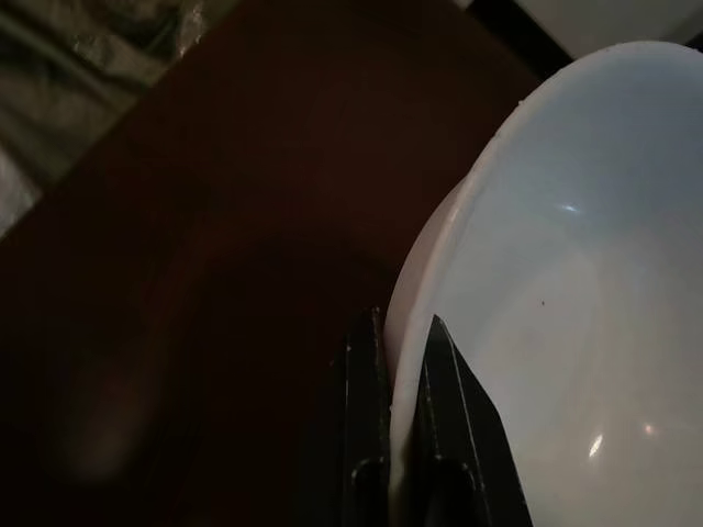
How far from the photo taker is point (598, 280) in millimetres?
136

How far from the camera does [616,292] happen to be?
0.457 ft

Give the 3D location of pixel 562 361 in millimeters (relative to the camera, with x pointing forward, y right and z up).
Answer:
(137, 64, -30)

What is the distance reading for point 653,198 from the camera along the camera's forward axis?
127 mm

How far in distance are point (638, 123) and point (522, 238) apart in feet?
0.128

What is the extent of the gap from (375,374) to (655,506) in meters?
0.136

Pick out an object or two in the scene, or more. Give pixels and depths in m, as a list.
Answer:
- bowl (549, 276): 0.129 m

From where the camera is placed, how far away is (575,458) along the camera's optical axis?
137mm

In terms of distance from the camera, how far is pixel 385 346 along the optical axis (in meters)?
0.078

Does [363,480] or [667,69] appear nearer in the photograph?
[363,480]

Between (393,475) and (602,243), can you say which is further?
(602,243)

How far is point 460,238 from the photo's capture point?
6.6cm

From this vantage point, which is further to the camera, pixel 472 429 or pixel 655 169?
pixel 655 169

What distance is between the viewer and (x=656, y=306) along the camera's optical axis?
0.145m

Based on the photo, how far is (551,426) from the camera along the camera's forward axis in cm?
13.8

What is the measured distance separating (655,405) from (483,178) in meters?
0.122

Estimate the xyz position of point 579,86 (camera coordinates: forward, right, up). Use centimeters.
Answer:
(8.1, 4.1, 3.3)
